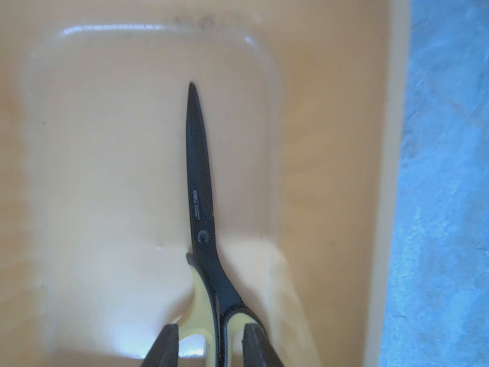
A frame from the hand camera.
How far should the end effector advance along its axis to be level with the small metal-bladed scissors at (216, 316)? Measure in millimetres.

26

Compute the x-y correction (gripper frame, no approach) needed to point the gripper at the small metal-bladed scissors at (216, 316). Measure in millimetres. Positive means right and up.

(2, -24)

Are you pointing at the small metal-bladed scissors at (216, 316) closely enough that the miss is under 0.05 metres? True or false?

true

